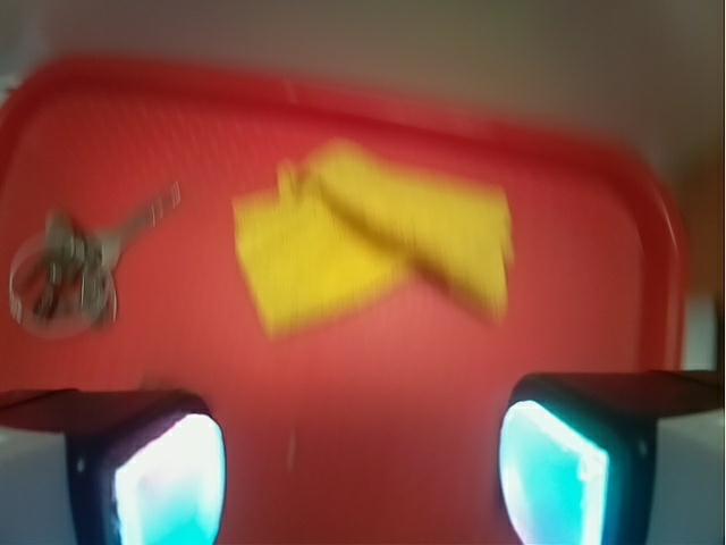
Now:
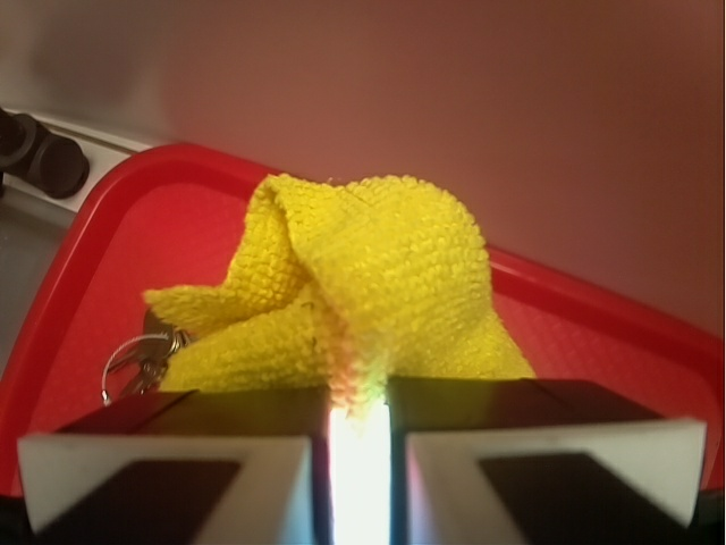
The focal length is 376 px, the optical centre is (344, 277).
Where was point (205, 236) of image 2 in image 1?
[88, 141]
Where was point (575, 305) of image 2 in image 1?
[455, 128]
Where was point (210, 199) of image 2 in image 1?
[87, 106]
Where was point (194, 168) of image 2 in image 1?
[67, 80]
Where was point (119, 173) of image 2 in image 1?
[0, 103]
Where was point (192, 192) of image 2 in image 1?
[70, 105]
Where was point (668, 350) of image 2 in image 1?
[560, 156]
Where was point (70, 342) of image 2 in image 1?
out of view
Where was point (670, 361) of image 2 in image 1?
[565, 167]
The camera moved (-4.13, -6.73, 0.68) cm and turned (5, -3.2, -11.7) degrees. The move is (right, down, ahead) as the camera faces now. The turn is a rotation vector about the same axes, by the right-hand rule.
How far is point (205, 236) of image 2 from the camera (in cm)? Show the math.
Same point in image 1: (88, 141)
Lens distortion: too large to triangulate
Depth by eye ≈ 22.6 cm
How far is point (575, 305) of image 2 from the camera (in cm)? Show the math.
Same point in image 1: (455, 128)
Lens distortion: small
With the camera's turn undone = (455, 128) rotated by (-5, 3.2, 11.7) degrees = (499, 189)
Shift in y = 189 - 305 = -116 px
Pixels from centre = 189 - 277 = -88 px
Depth = (focal length · move down - pixels from centre · move ahead) / shift = (376 · (-6.73) - (-88) · 0.68) / (-116) = (-2530.48 - (-59.84)) / (-116) = -2470.64 / (-116) = 21.3 cm
